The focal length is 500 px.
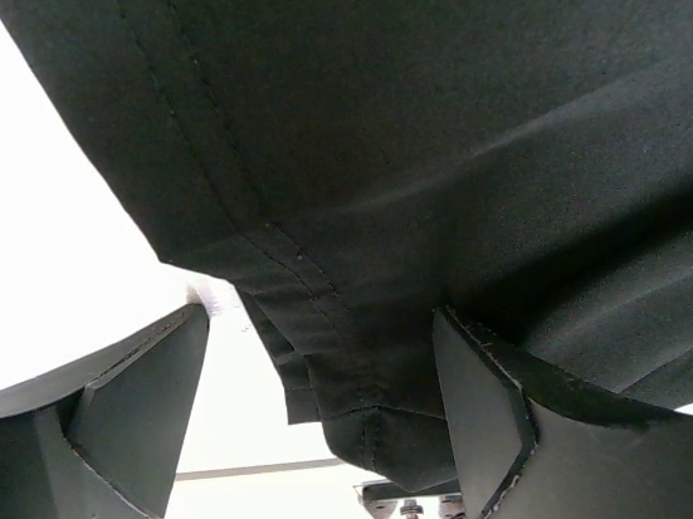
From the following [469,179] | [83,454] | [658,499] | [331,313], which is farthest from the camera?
[331,313]

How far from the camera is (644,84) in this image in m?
0.093

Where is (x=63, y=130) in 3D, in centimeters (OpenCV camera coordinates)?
(-5.6, -2.5, 9.5)

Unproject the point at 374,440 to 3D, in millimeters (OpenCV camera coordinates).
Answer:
(10, 63, 173)

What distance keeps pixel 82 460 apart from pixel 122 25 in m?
0.067

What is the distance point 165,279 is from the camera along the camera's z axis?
134mm

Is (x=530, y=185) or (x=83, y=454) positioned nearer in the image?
(x=83, y=454)

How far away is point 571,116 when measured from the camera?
0.098m

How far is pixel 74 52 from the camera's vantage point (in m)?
0.066

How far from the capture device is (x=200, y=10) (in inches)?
2.56

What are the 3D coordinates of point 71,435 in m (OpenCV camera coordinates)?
(-0.043, 0.028, 0.076)

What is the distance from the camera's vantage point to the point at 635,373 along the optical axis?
0.137m

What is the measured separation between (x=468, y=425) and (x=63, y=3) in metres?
0.106

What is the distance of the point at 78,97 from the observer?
7.0 cm

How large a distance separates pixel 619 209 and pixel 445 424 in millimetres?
92

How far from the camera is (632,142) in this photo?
10.4 centimetres

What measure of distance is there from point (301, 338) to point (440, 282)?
1.78 inches

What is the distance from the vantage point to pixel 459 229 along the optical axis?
120mm

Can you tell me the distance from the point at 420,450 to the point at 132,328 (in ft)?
0.342

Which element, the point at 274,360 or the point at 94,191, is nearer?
the point at 94,191

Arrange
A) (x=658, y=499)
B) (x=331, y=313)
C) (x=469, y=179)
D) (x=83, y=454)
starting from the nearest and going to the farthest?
(x=658, y=499), (x=83, y=454), (x=469, y=179), (x=331, y=313)

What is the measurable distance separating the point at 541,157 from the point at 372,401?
3.99 inches

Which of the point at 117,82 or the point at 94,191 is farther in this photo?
the point at 94,191
